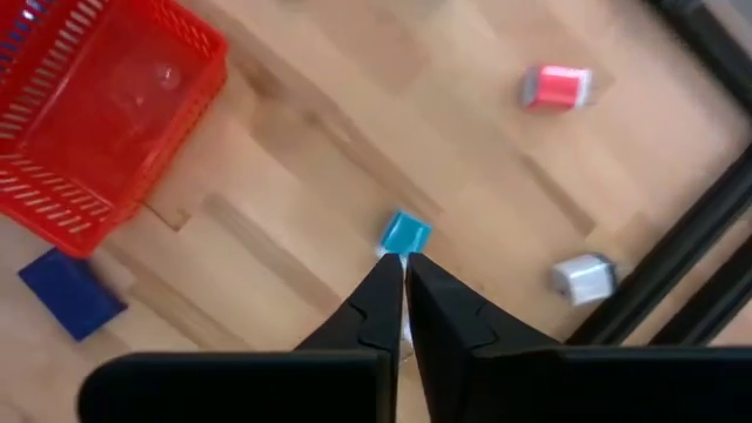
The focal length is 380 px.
Prompt: Compute the distance along the gripper's forward axis from the finger tips to the small teal block seen at (404, 233).
Response: 6.3 in

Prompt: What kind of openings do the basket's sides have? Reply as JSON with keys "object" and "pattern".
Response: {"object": "basket", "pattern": "rows of slots"}

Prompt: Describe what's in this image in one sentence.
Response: A wrist-camera view looking down at a wooden surface with a red plastic basket, a dark blue block and a few small red, teal and silvery-white blocks, with black gripper fingers at the bottom.

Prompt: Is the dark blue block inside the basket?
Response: No, it's outside it.

